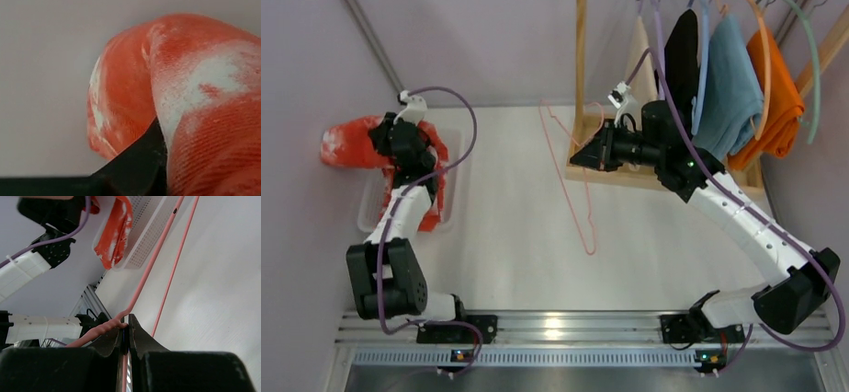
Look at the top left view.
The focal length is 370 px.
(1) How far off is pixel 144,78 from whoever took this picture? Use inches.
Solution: Somewhere near 7.3 inches.
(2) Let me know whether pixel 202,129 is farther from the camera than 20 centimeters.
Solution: No.
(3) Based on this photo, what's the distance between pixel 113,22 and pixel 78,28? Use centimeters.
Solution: The distance is about 2.3 centimeters.
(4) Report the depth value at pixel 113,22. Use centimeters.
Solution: Approximately 24.7 centimeters.
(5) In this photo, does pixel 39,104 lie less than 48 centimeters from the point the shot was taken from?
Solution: Yes.
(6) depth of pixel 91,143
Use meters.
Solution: About 0.255 meters.
